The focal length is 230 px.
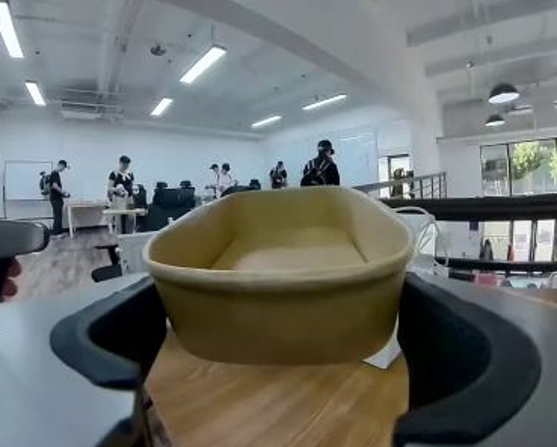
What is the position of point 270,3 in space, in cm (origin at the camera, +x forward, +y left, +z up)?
(106.1, 5.9, 141.6)

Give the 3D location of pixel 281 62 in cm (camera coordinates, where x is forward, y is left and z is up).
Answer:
(410.9, -5.3, 341.3)

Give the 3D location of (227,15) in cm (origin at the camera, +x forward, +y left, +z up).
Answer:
(101.6, 33.3, 124.4)

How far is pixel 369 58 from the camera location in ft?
6.68

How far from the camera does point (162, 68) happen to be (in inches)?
150.08

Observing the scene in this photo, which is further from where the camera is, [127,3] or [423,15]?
[423,15]

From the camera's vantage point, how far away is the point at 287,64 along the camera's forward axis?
4.20 meters

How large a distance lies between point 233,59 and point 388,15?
312.7 cm

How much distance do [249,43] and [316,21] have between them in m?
2.65

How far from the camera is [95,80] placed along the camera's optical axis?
3.53 meters

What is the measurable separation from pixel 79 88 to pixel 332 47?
5.68 metres

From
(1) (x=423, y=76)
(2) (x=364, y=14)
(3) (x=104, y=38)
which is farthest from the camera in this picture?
(1) (x=423, y=76)

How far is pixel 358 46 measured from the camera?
1.87 meters

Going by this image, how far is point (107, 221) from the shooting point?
4976 mm

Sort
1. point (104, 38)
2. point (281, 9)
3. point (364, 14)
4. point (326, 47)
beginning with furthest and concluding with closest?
1. point (104, 38)
2. point (364, 14)
3. point (326, 47)
4. point (281, 9)

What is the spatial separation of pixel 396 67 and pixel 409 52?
1379 millimetres

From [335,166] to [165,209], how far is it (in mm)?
1792

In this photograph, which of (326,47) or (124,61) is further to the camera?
(124,61)

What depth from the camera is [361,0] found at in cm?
193.5

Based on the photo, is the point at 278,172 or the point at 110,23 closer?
the point at 110,23

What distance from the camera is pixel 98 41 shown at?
233.1cm

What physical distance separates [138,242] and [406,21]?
15.564 ft

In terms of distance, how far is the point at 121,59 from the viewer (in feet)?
9.63
